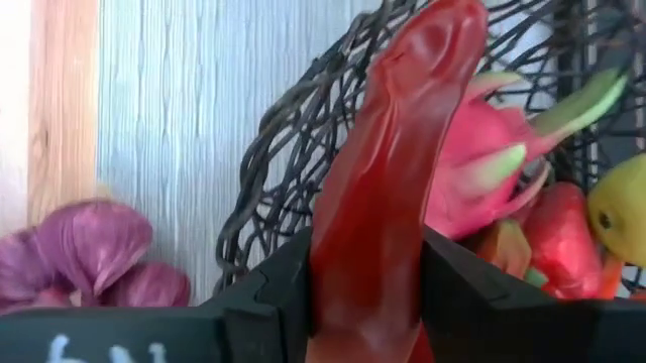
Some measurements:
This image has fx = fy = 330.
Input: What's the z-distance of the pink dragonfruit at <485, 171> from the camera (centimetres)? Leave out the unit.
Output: 18
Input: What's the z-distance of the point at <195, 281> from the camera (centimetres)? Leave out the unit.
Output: 23
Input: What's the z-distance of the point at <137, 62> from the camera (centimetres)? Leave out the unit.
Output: 24
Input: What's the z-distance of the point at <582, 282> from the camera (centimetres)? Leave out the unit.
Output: 20
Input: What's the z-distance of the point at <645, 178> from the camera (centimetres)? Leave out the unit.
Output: 18
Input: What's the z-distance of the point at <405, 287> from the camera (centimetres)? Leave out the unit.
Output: 9
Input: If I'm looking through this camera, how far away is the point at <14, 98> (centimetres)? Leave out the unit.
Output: 22
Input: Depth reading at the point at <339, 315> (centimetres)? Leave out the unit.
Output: 9
